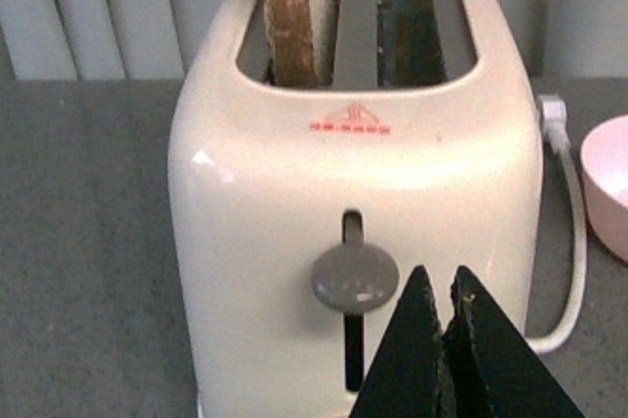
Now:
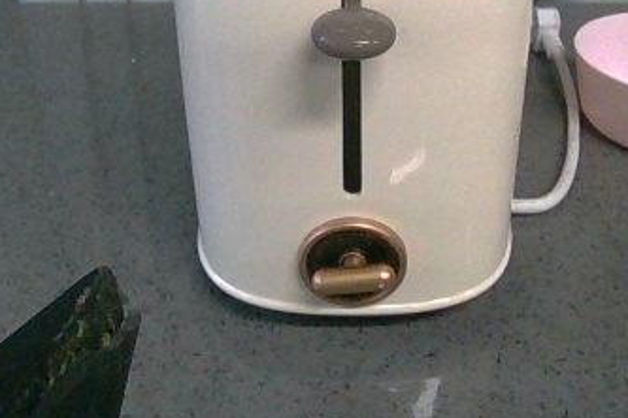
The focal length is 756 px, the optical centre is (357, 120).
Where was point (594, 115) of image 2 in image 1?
[602, 229]
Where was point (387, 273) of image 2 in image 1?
out of view
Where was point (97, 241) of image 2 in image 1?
[95, 389]
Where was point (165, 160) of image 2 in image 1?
[164, 285]
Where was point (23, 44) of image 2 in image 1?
[21, 134]
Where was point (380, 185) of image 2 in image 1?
hidden
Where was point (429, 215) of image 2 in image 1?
hidden
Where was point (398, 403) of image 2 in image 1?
out of view
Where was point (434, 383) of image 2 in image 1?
out of view
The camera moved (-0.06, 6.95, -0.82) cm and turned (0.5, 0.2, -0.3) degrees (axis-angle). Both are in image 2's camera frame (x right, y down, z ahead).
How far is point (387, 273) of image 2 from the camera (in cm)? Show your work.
In image 1: out of view, so can't triangulate
Depth by eye ≈ 26.5 cm
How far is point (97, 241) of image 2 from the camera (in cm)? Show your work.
In image 1: (95, 389)
Lens distortion: small
Corrected for the turn = (95, 389) rotated by (-0.5, -0.2, 0.3) degrees = (90, 395)
Parallax in y = 395 - 241 = 154 px
Pixels from centre = 395 - 120 = 275 px
Depth = (focal length * move down - pixels from centre * move ahead) / parallax = (756 * 6.95 - 275 * (-0.82)) / 154 = (5254.2 - (-225.5)) / 154 = 5479.7 / 154 = 35.6 cm
